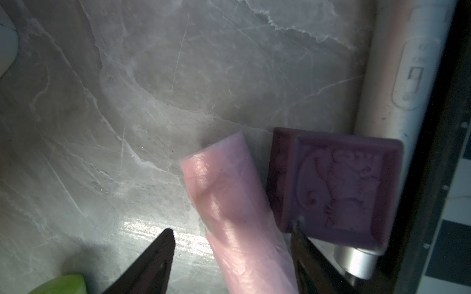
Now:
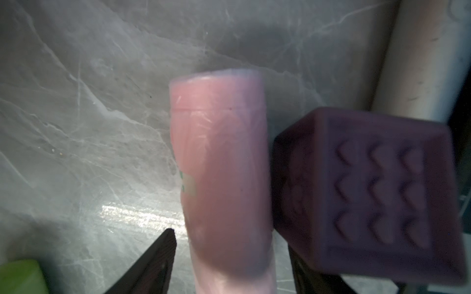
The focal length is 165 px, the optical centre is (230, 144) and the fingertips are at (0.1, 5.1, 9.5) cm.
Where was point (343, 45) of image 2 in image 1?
[322, 110]
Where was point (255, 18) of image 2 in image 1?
[251, 93]
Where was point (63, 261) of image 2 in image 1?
[101, 277]
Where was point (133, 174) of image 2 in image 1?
[157, 210]
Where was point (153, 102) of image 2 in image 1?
[175, 154]
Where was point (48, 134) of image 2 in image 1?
[99, 178]
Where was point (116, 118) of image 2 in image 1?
[147, 167]
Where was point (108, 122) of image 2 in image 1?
[141, 169]
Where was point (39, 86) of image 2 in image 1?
[97, 144]
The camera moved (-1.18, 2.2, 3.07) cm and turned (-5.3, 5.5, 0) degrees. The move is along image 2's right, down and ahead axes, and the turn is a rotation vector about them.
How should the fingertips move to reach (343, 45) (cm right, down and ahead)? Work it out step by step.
Match in image 1: (322, 110)
Lens distortion: small
Without the rotation = (322, 110) rotated by (5.3, -5.5, 0) degrees = (304, 96)
Shift in y = 96 - 45 = 51 px
Pixels from centre = 96 - 144 = -48 px
Depth = (focal length × move down - pixels from centre × move ahead) / shift = (165 × 2.2 - (-48) × 3.07) / 51 = (363 - (-147.36)) / 51 = 510.36 / 51 = 10.0 cm
Right of the camera ≈ 6.9 cm
Down from the camera ≈ -5.6 cm
Offset = (right, down, depth) - fingertips = (6.9, -5.6, 10.0) - (0.1, 5.1, 9.5) = (6.8, -10.7, 0.5) cm
If I closed now, would that point be between the fingertips? no
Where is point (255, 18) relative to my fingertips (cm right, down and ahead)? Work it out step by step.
Match in image 1: (251, 93)
Lens distortion: small
Without the rotation = (251, 93) rotated by (5.3, -5.5, 0) degrees = (235, 76)
Shift in y = 76 - 18 = 58 px
Pixels from centre = 76 - 144 = -68 px
Depth = (focal length × move down - pixels from centre × move ahead) / shift = (165 × 2.2 - (-68) × 3.07) / 58 = (363 - (-208.76)) / 58 = 571.76 / 58 = 9.9 cm
Right of the camera ≈ 1.5 cm
Down from the camera ≈ -7.0 cm
Offset = (right, down, depth) - fingertips = (1.5, -7.0, 9.9) - (0.1, 5.1, 9.5) = (1.4, -12.1, 0.4) cm
If I closed now, would that point be between the fingertips? no
